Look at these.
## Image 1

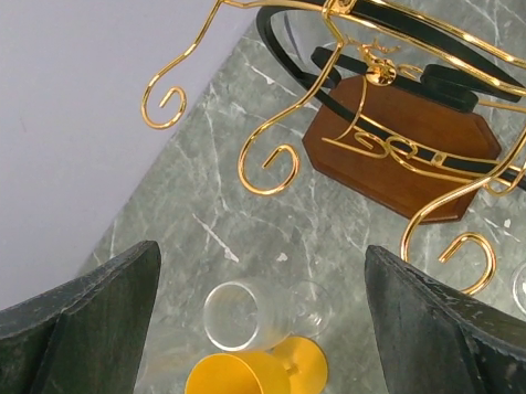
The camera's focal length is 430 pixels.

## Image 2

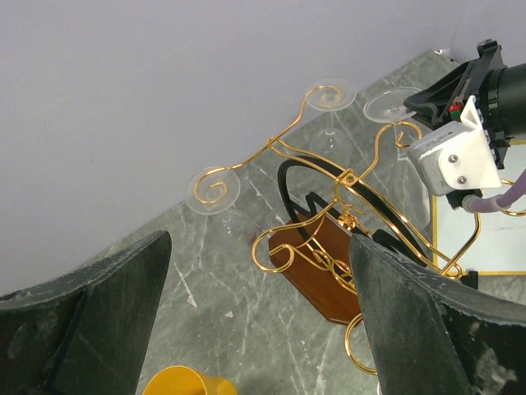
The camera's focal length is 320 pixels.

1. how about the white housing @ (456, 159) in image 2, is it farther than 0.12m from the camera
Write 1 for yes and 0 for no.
1
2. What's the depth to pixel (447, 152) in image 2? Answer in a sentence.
The depth of pixel (447, 152) in image 2 is 0.224m.
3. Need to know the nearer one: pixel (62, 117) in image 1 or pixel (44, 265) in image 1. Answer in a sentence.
From the camera's viewpoint, the closer of pixel (62, 117) in image 1 and pixel (44, 265) in image 1 is pixel (62, 117) in image 1.
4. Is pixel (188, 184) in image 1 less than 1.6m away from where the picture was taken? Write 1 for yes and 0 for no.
1
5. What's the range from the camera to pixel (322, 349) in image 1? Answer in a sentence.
The range from the camera to pixel (322, 349) in image 1 is 0.510m.
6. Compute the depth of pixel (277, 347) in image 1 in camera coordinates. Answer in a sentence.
Pixel (277, 347) in image 1 lies at roughly 0.530m from the camera.
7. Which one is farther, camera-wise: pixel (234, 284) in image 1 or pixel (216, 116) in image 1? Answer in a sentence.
Between pixel (234, 284) in image 1 and pixel (216, 116) in image 1, the object deeper in the scene is pixel (216, 116) in image 1.
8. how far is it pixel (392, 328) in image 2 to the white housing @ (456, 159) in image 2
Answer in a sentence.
As the crow flies, pixel (392, 328) in image 2 to the white housing @ (456, 159) in image 2 is 0.173m.
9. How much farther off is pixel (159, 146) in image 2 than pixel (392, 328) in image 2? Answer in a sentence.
The front-to-back separation from pixel (392, 328) in image 2 back to pixel (159, 146) in image 2 is 0.477m.
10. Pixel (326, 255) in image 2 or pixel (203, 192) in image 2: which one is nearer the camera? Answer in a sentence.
When pixel (326, 255) in image 2 and pixel (203, 192) in image 2 are compared by distance to the camera, the closer is pixel (203, 192) in image 2.
